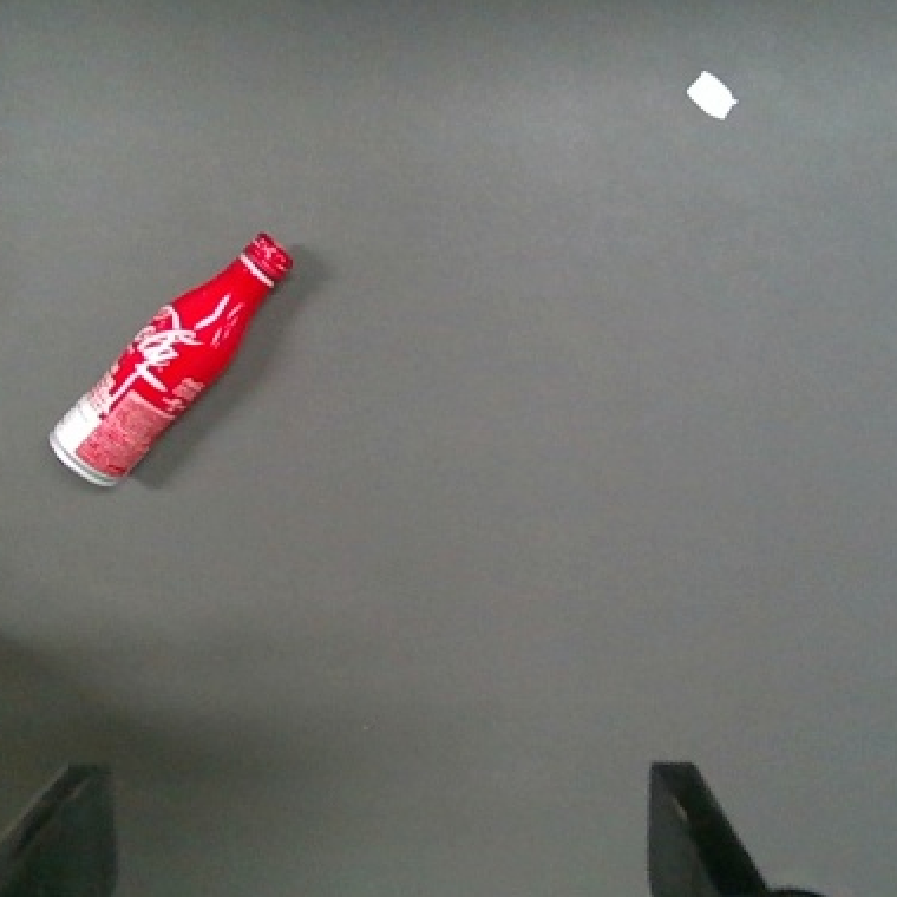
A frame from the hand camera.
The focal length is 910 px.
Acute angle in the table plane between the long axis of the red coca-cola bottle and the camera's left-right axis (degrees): 45 degrees
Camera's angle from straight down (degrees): 7 degrees
